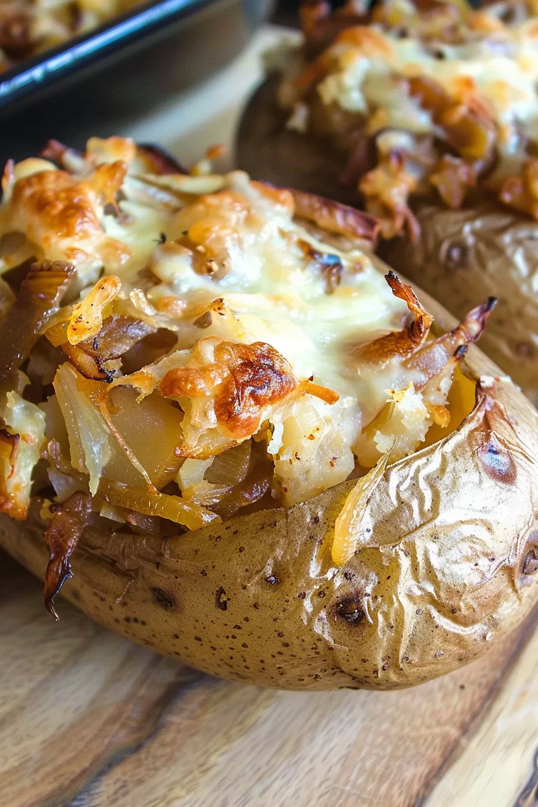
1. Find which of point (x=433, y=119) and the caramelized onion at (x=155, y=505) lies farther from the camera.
Point (x=433, y=119).
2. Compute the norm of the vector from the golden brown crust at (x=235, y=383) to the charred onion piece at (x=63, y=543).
0.038 metres.
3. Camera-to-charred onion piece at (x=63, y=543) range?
0.206 metres.
